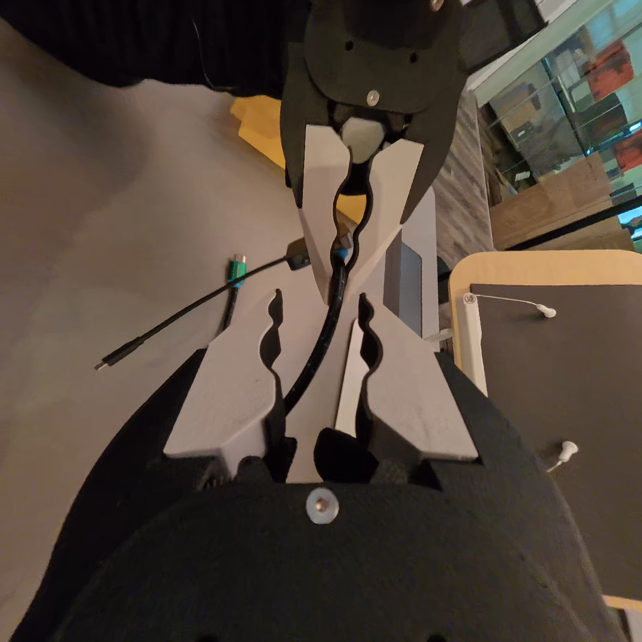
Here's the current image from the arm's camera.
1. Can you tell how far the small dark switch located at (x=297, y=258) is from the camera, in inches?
9.5 inches.
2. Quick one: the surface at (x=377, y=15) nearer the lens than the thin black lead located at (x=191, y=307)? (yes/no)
Yes.
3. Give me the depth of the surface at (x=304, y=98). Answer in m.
0.137 meters.
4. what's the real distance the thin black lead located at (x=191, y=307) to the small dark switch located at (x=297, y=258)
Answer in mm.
129 millimeters.
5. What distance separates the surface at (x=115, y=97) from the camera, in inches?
11.8 inches.
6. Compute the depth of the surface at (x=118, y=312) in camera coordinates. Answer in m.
0.255 meters.
